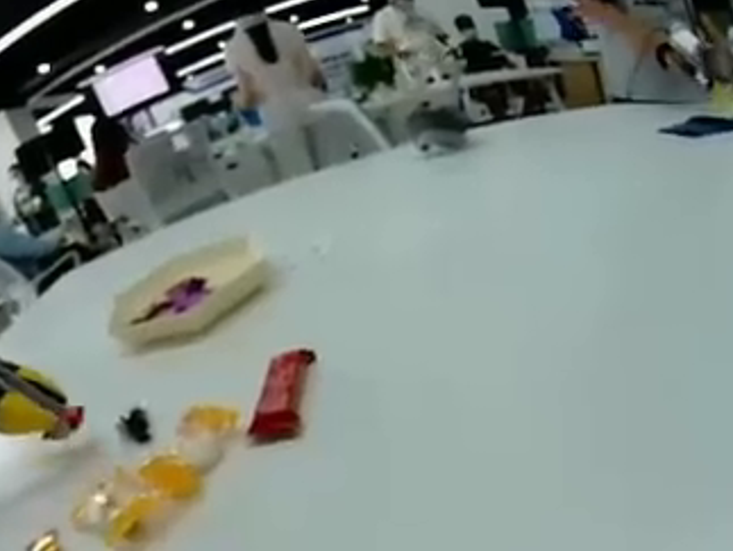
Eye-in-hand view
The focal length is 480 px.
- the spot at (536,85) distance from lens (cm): 357.9
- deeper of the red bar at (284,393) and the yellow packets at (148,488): red bar
